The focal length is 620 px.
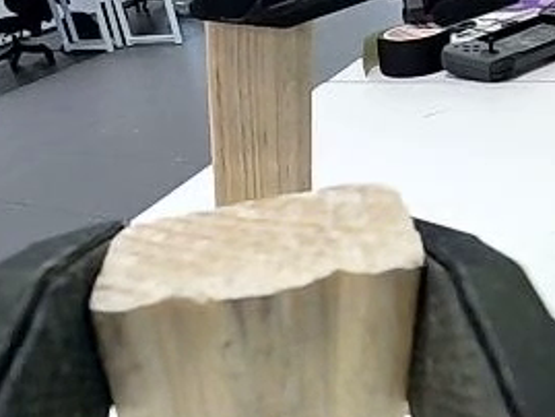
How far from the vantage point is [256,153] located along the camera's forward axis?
22.0cm

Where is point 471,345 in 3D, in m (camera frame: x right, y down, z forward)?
(0.020, 0.014, 0.065)

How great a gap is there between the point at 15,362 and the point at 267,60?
16.4 cm

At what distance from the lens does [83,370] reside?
7.7cm

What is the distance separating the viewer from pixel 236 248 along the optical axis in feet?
0.28

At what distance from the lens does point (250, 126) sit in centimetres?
21.8

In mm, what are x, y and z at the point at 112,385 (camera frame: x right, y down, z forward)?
(-22, 23, 82)

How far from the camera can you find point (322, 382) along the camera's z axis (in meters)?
0.08

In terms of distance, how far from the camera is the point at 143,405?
83 mm

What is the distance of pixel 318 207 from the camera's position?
9.2 centimetres

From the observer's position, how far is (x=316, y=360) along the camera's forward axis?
8.1 cm

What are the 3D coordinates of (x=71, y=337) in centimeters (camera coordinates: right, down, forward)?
(-2.4, 1.5, 7.4)

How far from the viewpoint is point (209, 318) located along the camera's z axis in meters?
0.08

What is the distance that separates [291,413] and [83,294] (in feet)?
0.10
